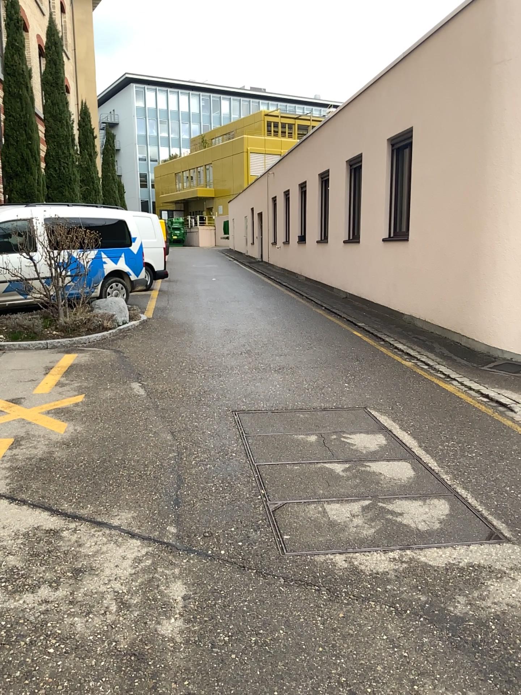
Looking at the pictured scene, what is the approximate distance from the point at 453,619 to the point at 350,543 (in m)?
0.67

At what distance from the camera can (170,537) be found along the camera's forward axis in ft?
9.59

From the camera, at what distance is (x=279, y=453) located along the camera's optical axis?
409 centimetres

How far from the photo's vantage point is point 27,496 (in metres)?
3.31

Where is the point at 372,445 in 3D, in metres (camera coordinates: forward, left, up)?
(4.25, -0.83, -0.77)

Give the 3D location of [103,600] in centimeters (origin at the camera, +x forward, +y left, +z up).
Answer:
(241, 65, -108)

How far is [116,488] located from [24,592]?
1.04m

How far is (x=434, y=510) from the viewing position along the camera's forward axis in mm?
3291

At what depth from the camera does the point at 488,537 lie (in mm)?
3006

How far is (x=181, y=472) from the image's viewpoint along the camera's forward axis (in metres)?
3.72

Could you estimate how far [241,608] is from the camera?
238 centimetres

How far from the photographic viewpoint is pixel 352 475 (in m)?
3.75

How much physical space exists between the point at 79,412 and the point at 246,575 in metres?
2.63

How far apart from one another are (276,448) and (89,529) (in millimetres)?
1590

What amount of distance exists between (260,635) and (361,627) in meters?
0.41

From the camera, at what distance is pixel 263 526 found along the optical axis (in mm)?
3070

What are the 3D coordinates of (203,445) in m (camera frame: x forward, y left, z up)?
(4.19, 0.40, -0.76)
